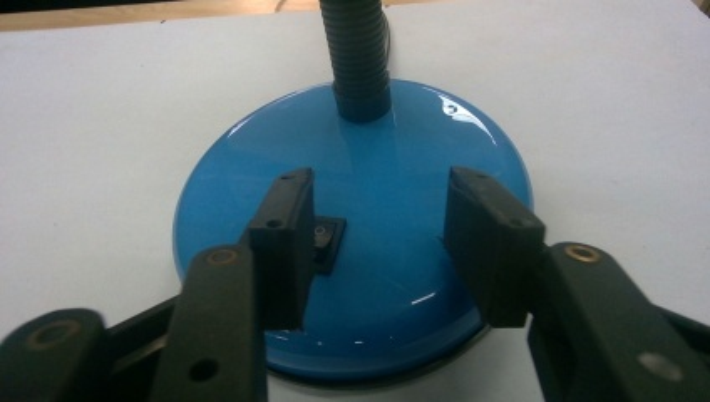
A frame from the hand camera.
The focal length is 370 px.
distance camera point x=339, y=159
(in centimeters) roughly 14.4 centimetres
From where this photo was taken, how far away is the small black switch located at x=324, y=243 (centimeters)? roughly 11.5 centimetres
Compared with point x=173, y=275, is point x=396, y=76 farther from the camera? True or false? true
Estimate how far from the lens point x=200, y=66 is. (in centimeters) roughly 26.7 centimetres
